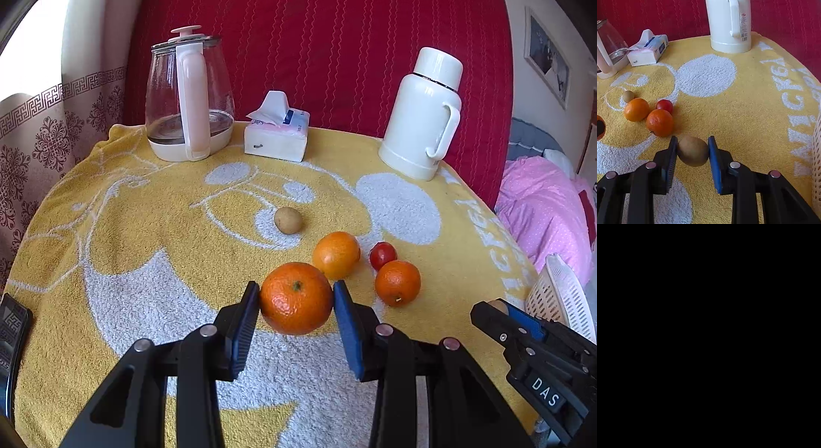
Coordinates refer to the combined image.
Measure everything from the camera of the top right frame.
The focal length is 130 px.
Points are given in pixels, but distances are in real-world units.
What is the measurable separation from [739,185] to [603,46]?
43.9 cm

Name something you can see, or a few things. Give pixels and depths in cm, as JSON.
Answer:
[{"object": "brown kiwi", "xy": [693, 154], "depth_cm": 10.8}]

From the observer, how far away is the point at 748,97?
8.85 inches

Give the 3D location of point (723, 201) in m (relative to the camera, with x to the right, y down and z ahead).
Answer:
(0.019, 0.100, 0.125)

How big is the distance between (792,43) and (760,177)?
3.010 feet

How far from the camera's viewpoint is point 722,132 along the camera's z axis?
0.607ft

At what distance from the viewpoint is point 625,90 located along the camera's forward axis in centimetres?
25.9

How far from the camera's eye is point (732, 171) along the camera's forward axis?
0.08 metres

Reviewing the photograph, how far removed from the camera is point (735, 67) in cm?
28.1

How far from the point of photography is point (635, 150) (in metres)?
0.17

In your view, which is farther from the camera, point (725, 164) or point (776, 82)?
point (776, 82)

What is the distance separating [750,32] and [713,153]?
14.16 inches

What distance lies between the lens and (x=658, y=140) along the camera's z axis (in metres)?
0.18

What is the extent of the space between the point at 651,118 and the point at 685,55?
0.25 meters

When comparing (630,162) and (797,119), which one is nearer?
(630,162)

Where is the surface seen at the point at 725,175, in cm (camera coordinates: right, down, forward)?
(1.1, 4.0, 7.9)

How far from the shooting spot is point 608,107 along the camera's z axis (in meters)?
0.24

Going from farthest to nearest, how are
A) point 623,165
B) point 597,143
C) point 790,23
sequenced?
point 790,23 → point 597,143 → point 623,165
